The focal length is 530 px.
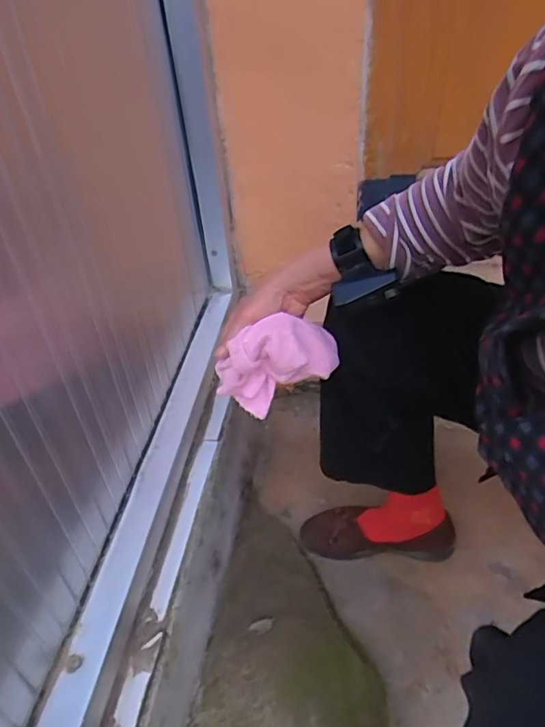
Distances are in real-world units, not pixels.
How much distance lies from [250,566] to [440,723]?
32.6cm

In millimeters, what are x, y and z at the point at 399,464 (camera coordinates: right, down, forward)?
(173, 137, 725)

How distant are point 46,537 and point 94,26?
2.288 ft

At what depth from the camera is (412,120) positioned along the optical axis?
37.86 inches

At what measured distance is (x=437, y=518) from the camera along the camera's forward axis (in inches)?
31.70

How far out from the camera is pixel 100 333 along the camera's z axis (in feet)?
3.506

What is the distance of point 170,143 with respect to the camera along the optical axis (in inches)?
40.80

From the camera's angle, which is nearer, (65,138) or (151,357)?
(65,138)

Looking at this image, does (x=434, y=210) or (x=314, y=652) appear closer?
(x=434, y=210)

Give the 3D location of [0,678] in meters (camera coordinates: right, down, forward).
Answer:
(-0.227, 0.263, 0.445)

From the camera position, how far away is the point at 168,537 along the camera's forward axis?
66.4 cm

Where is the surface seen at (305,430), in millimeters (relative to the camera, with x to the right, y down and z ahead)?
(67, 134, 1075)

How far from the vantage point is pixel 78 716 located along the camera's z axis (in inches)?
18.78

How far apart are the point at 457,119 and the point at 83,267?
78.4 centimetres

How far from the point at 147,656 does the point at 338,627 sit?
0.321 meters

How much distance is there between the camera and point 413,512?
800mm

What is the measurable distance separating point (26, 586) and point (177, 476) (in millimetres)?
269

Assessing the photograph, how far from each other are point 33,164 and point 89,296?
28.3 cm

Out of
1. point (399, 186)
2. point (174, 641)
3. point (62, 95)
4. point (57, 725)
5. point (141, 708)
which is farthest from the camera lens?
point (399, 186)

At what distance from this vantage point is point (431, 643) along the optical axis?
76.6cm

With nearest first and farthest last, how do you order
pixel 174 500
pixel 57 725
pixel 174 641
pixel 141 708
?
pixel 57 725 → pixel 141 708 → pixel 174 641 → pixel 174 500

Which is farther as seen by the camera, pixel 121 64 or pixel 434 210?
pixel 121 64

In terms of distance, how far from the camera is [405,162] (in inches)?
39.81
